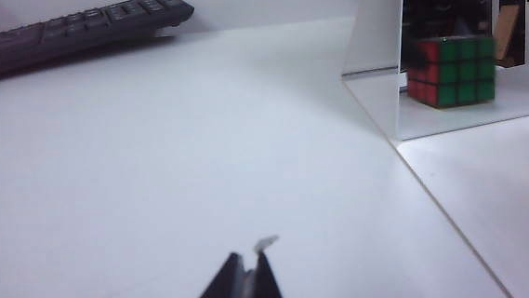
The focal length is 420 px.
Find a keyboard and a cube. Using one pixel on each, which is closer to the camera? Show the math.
Keyboard: pixel (26, 46), depth ≈ 39.8 cm
Cube: pixel (456, 77), depth ≈ 34.9 cm
Compare the depths: 34.9 < 39.8
Closer: cube
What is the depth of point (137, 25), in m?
0.430
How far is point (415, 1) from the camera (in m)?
0.369
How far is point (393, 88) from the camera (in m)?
0.300
